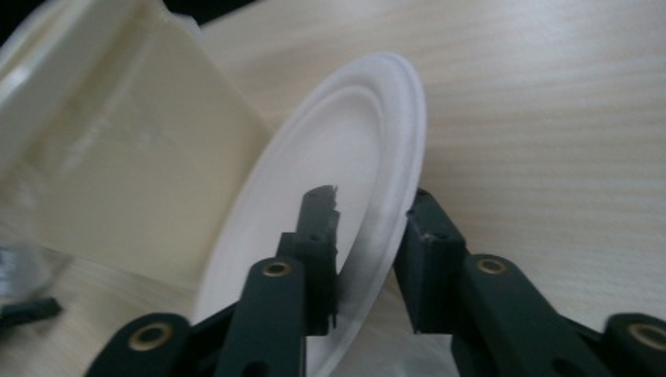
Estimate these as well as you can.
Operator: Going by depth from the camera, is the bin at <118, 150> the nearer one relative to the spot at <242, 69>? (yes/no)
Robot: yes
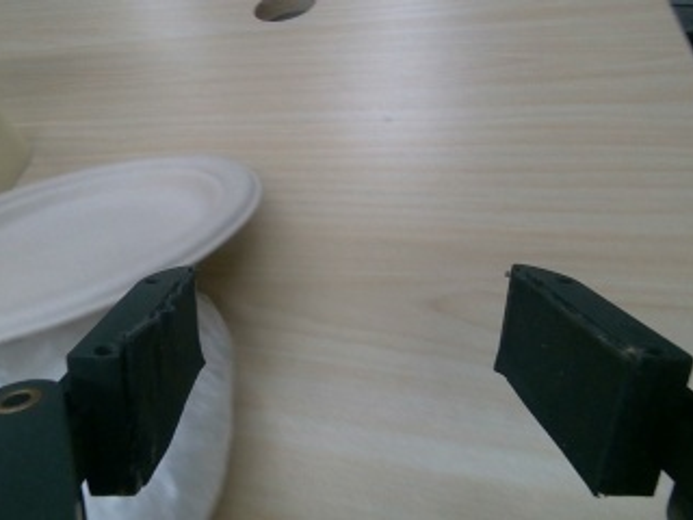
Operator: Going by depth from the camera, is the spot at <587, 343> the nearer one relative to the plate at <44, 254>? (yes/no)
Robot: yes
